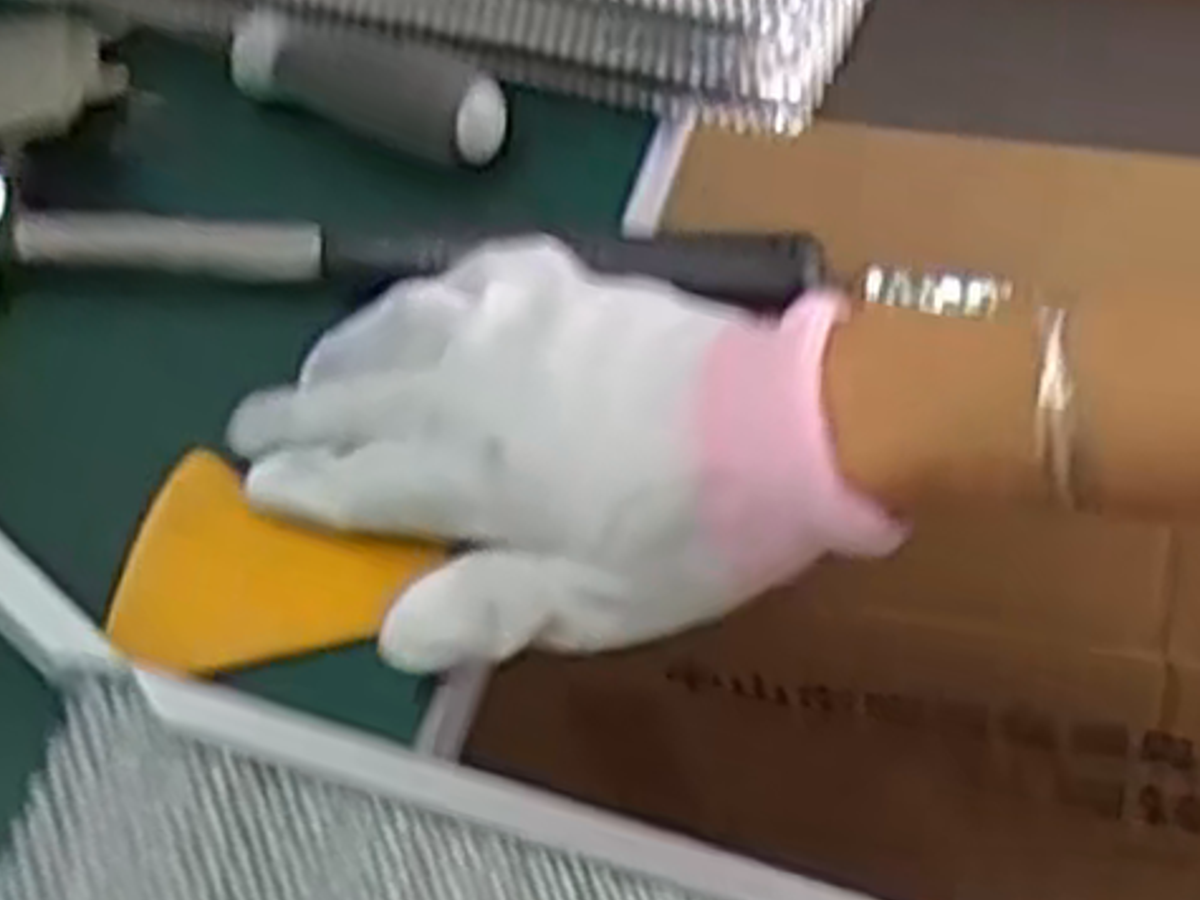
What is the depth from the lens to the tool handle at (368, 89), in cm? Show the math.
Edges: (229, 38), (509, 131)
Physical size across the line of sight ≈ 8.4 cm
Apparent size = √((509 − 229)² + (131 − 38)²) = 295 px
Focal length ≈ 1830 px
Depth = focal length × physical size / apparent size = 1830 × 8.4 / 295 = 52.1 cm
